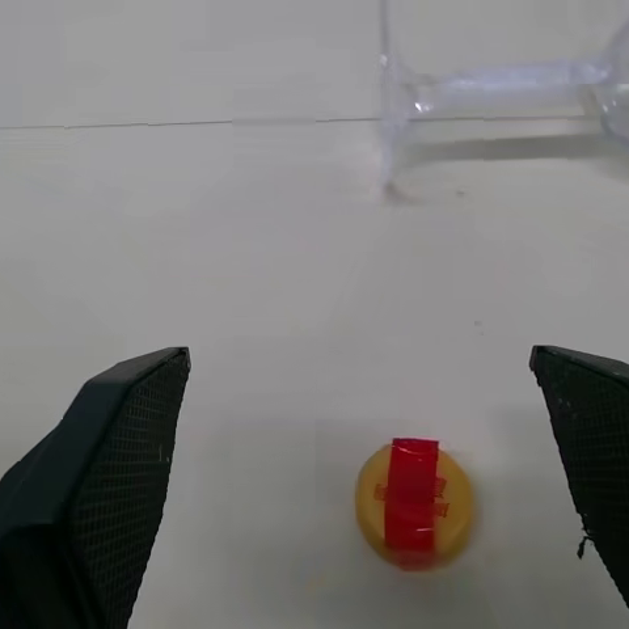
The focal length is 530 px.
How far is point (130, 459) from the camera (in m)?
0.07
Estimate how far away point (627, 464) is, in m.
0.07
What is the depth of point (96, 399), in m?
0.07
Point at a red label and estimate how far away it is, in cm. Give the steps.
Position in the image: (413, 485)
Edges: (413, 439), (413, 569)
Size in pixels = 569 - 439 = 130 px
Actual size: about 3.1 cm
Distance from the camera = focal length * actual size / size in pixels = 530 * 3.1 / 130 = 12.6 cm
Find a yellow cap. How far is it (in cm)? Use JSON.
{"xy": [454, 494], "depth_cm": 13.3}
